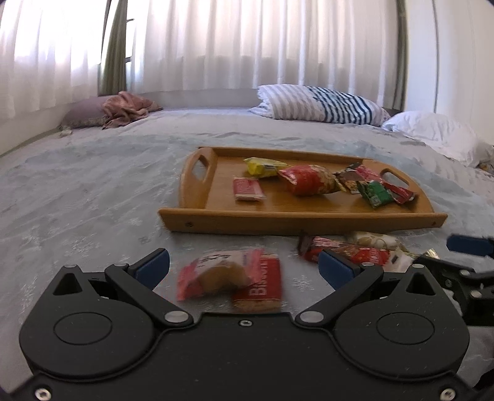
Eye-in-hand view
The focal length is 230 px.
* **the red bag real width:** 43 mm
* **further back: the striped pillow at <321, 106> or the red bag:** the striped pillow
